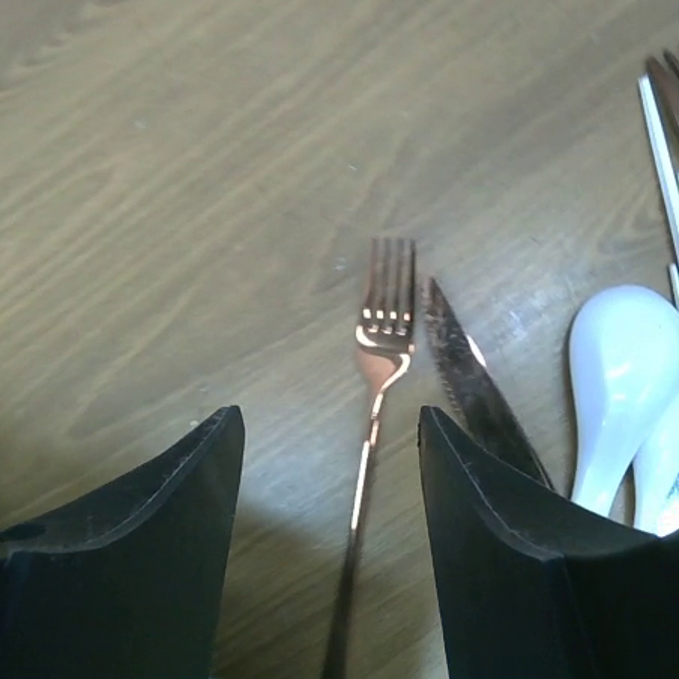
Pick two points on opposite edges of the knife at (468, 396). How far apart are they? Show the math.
Actual span ≈ 2.0 cm
Edges: (452, 406), (494, 383)
Apparent span = √((494 - 452)² + (406 - 383)²) = 48 px
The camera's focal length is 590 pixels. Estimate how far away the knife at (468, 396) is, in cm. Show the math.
Depth = focal length × actual span / apparent span = 590 × 2.0 / 48 = 24.6 cm
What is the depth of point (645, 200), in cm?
23.8
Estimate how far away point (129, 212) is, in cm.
27.5
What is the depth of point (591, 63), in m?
0.247
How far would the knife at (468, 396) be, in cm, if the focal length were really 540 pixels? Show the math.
Depth = focal length × actual span / apparent span = 540 × 2.0 / 48 = 22.5 cm
